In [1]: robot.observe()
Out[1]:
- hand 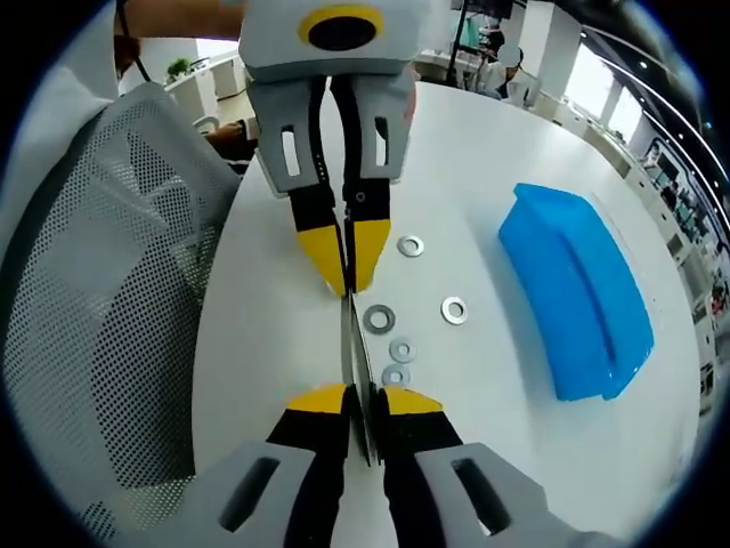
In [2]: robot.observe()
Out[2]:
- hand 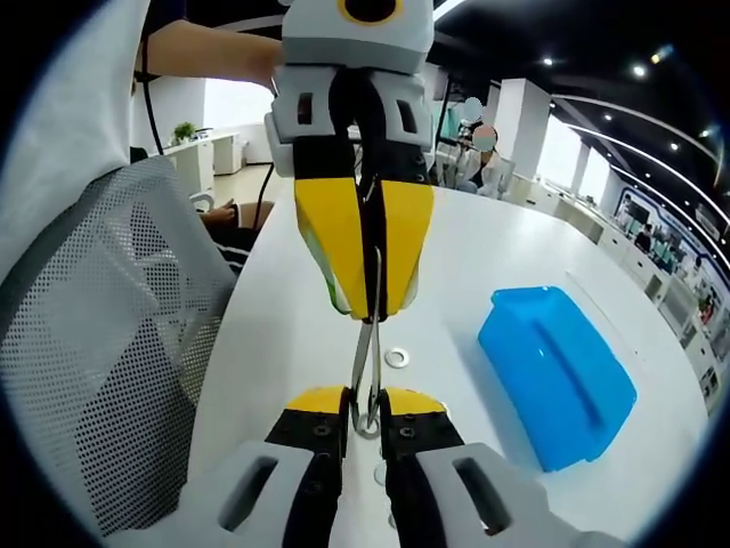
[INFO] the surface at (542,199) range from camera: 255.2 cm
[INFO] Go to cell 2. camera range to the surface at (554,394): 11.5 cm
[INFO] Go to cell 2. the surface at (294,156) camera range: 7.5 cm
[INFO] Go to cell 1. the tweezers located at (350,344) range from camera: 13.6 cm
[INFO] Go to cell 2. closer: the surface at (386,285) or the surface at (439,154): The surface at (386,285)
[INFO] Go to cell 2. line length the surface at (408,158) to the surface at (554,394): 17.4 cm
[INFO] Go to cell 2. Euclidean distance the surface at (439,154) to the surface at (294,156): 235.5 cm
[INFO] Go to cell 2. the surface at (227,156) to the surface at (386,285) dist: 430.4 cm
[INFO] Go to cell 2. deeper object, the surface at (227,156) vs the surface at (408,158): The surface at (227,156)
